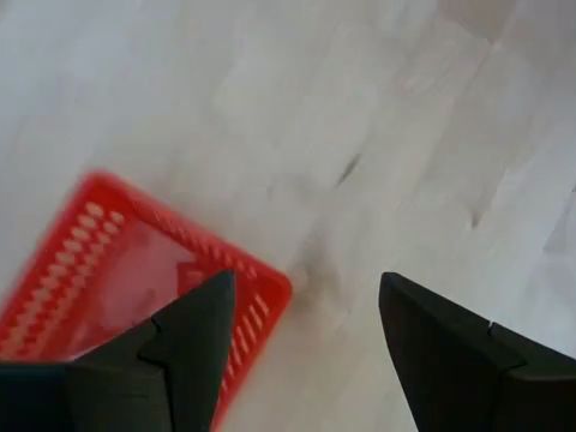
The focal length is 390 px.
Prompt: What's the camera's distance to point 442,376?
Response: 3.0 inches

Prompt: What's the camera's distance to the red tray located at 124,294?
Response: 8.9 inches

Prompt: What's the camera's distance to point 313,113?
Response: 9.8 inches

